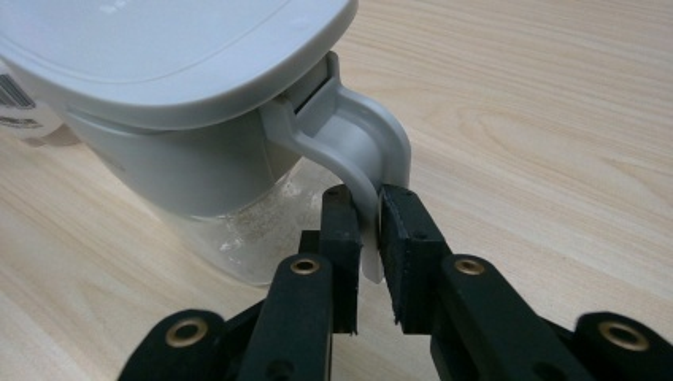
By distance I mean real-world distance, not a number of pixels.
1. Determine the distance from pixel x=42, y=232 to pixel x=415, y=183. Reply in plain English.
The distance is about 19.9 centimeters.
2. How far away from the viewer does pixel x=473, y=162 sit? Reply in plain English.
Roughly 19.2 centimeters from the viewpoint.
3. Identify whichever of pixel x=505, y=216 and pixel x=326, y=259 lies farther from the camera. Reply in plain English.
It would be pixel x=505, y=216.
4. Judge whether pixel x=415, y=183 lies more than 40 centimeters away from the camera.
no
